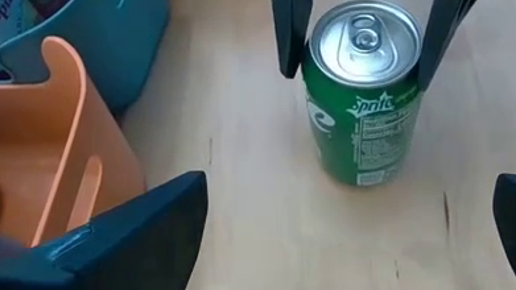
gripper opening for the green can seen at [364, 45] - 5.7 cm
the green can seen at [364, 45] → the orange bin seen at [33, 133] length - 25.3 cm
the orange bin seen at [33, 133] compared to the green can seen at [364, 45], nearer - The green can
